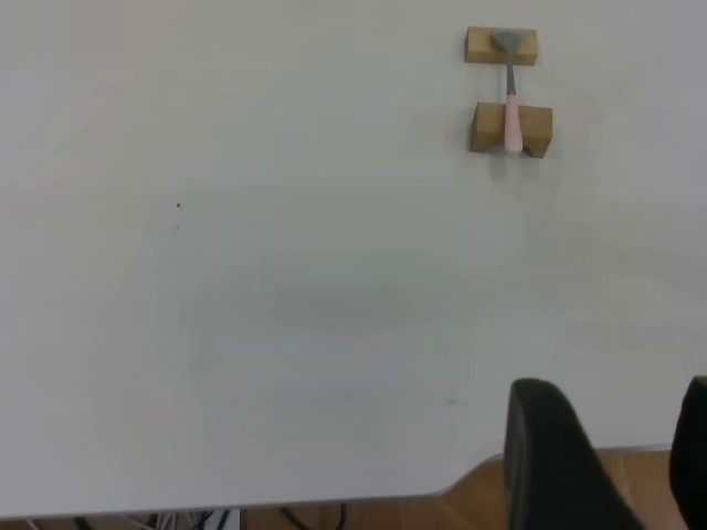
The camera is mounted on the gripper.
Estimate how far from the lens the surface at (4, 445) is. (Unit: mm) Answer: 463 mm.
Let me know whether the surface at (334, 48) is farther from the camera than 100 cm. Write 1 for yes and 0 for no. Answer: 0
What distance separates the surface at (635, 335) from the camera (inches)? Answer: 19.5 in.
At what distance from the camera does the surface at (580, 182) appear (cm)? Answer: 55.2 cm.
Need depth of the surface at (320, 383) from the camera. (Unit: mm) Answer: 480 mm.
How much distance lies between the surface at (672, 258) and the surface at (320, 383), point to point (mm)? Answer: 284 mm.
